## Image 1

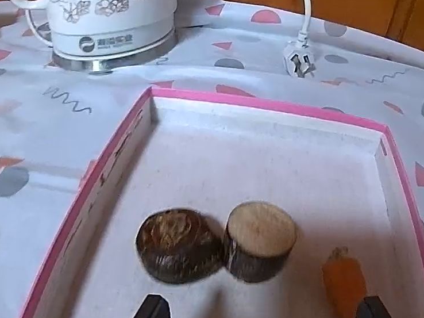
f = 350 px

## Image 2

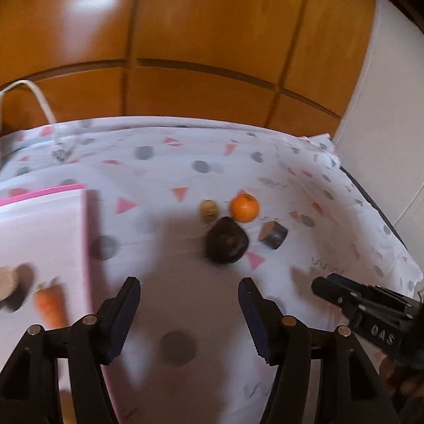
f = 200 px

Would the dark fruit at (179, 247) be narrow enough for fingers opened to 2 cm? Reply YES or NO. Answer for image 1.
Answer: NO
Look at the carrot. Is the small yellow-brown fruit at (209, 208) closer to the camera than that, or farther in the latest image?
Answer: Farther
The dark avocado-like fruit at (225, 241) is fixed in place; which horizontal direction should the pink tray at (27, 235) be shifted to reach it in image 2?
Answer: Right
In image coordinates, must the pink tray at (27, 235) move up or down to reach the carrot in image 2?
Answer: Down
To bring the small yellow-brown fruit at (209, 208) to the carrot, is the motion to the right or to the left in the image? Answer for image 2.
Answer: Left
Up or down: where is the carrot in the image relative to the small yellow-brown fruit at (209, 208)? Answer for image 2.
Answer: Down
